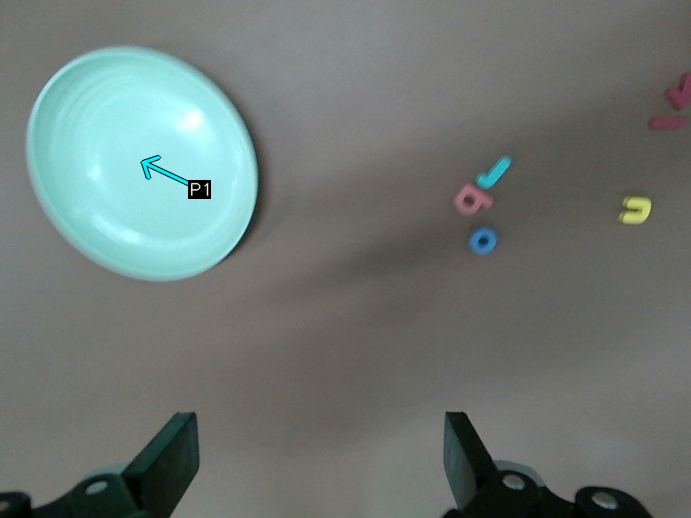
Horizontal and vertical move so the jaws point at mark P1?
left by 177 millimetres, then up by 136 millimetres
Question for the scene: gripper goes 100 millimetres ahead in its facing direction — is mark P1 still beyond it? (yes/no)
yes
